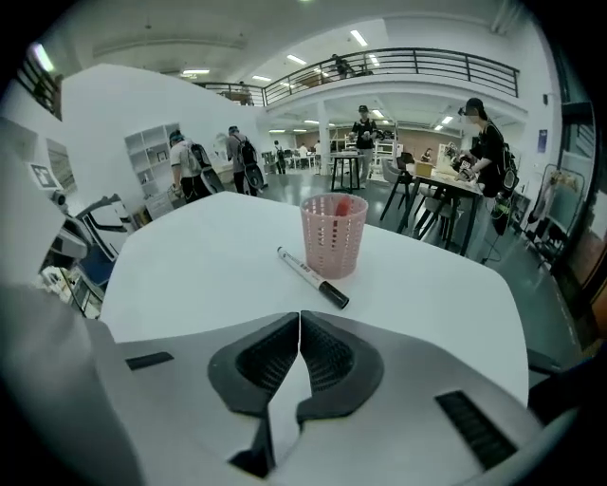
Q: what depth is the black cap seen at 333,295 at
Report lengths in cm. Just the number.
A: 16.8
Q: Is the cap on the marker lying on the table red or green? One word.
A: Black
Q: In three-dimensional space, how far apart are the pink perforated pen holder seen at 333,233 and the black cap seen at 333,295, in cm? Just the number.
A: 7.6
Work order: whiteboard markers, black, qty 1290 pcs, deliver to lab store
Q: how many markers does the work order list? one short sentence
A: The work order lists 1290 pcs.
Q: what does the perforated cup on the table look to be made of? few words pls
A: Plastic, by the look of it
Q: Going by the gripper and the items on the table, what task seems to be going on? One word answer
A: Tidying
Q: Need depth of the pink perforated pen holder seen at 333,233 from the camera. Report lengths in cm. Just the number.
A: 16.3
